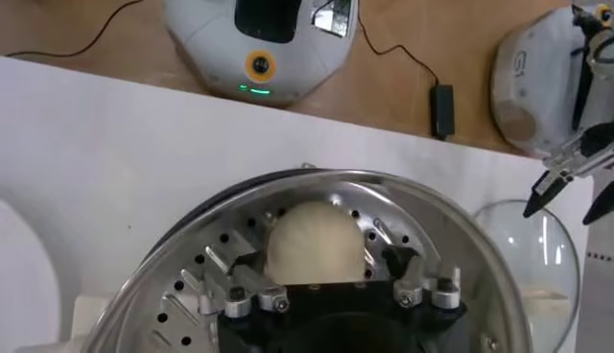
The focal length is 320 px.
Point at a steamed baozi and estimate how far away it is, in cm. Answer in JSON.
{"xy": [315, 243], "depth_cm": 20.6}
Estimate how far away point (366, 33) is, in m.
1.18
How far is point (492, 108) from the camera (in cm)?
136.8
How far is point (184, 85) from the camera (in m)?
1.03
